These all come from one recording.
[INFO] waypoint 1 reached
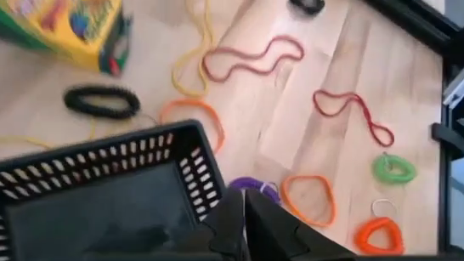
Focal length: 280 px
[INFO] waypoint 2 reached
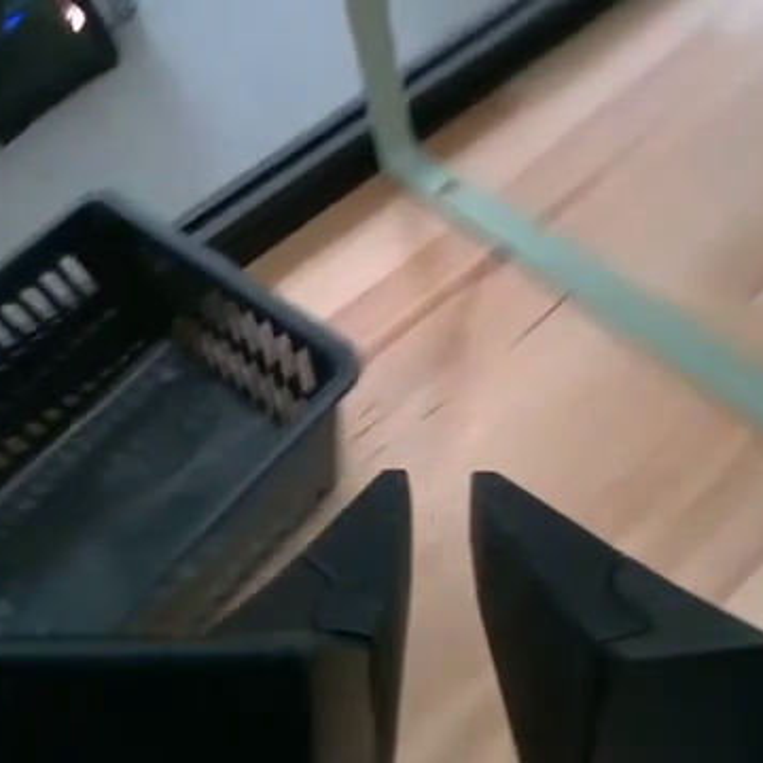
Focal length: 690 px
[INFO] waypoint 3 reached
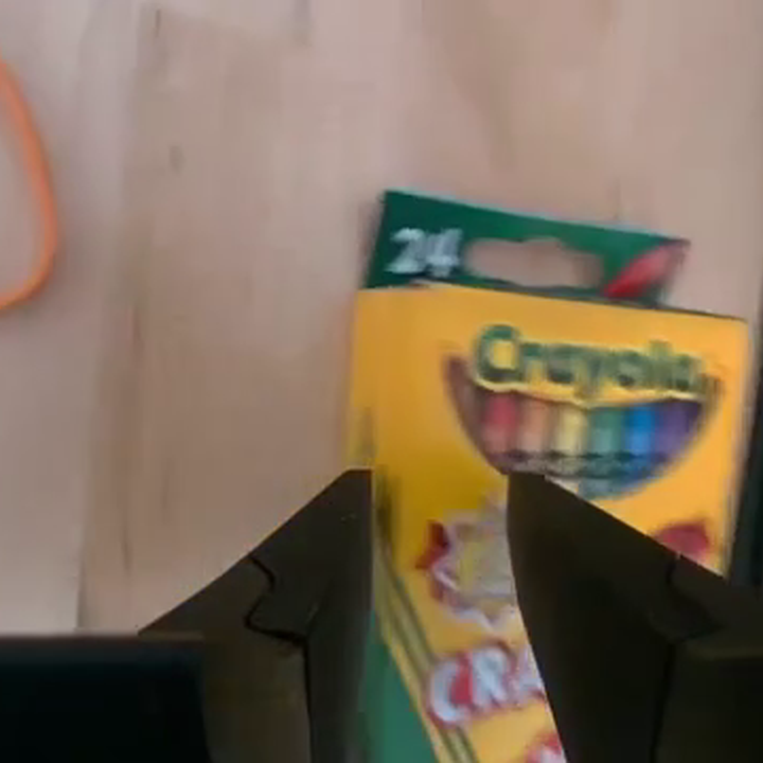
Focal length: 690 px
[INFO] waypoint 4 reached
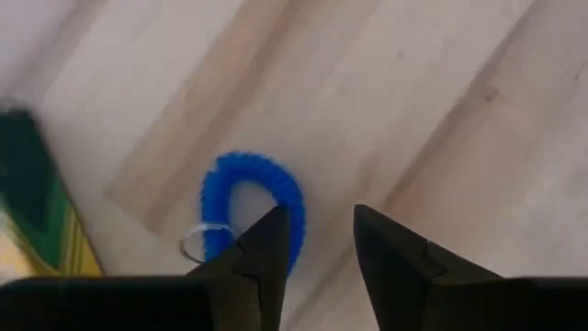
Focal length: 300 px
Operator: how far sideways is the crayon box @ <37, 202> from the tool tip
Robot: Left by 10.5 centimetres
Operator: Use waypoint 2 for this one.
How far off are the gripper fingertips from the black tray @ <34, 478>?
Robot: Around 16.6 centimetres
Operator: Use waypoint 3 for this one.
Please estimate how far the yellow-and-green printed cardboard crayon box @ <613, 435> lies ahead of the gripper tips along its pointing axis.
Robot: Around 0.8 centimetres
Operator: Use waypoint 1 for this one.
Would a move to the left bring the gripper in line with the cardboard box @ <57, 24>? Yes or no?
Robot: Yes
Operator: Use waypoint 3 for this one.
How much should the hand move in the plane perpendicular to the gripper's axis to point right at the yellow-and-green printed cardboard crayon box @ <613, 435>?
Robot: Right by 2.9 centimetres, up by 0.9 centimetres
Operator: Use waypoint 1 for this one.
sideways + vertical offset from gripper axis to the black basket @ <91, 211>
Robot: Left by 10.9 centimetres, down by 5.7 centimetres
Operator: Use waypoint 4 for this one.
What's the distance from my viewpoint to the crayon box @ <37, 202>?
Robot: Around 10.8 centimetres
